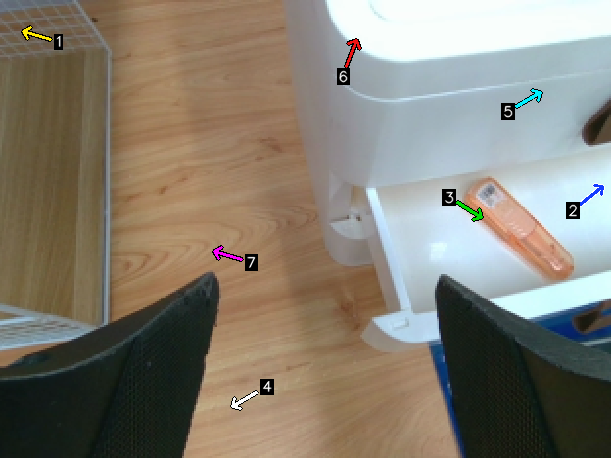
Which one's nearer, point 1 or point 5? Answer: Point 5.
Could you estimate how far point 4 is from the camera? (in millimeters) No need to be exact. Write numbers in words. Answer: Three hundred thirty millimetres.
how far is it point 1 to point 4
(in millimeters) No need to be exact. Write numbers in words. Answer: Four hundred sixty-three millimetres.
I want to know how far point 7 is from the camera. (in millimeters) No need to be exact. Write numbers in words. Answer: Three hundred seventy-seven millimetres.
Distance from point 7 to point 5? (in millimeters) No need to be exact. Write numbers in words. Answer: Two hundred eighty-eight millimetres.
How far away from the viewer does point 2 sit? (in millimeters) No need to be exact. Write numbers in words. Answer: Two hundred ninety millimetres.
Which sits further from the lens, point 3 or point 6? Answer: Point 3.
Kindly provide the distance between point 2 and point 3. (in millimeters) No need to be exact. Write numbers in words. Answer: One hundred millimetres.
